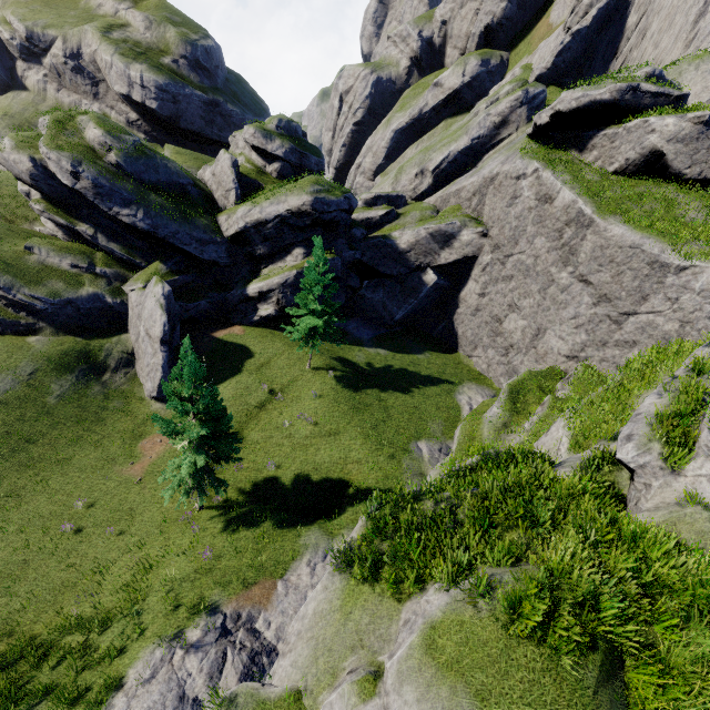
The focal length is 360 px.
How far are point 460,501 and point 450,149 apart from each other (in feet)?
134

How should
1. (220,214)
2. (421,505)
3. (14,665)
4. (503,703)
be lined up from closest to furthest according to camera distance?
(503,703), (421,505), (14,665), (220,214)

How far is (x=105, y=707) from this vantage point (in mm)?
11258

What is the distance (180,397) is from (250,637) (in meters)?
9.96

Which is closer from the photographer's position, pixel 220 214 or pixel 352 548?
pixel 352 548

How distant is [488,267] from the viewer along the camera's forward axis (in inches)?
1273

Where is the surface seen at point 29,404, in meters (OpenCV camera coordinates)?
(-22.79, 3.45, 24.84)

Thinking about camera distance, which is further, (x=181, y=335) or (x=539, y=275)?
(x=181, y=335)

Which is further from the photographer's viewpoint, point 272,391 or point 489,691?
point 272,391

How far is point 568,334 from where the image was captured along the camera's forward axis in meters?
25.3

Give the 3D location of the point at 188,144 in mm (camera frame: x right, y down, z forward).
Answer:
(-23457, -29535, 49875)

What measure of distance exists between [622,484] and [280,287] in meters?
27.0

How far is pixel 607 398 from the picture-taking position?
56.8 feet

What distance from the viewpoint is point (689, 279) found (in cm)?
1911

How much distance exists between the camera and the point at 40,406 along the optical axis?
82.2ft

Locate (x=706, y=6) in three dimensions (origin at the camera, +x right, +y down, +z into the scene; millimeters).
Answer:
(35421, -35197, 35812)

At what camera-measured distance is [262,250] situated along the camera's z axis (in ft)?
104

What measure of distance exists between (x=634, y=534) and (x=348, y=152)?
67.9 metres

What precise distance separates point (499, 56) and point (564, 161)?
40.8 metres

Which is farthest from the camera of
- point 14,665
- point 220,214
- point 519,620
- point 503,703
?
point 220,214

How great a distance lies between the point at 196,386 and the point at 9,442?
17.4 metres

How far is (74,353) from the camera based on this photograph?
28.2 m

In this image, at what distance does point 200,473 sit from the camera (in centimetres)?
1625
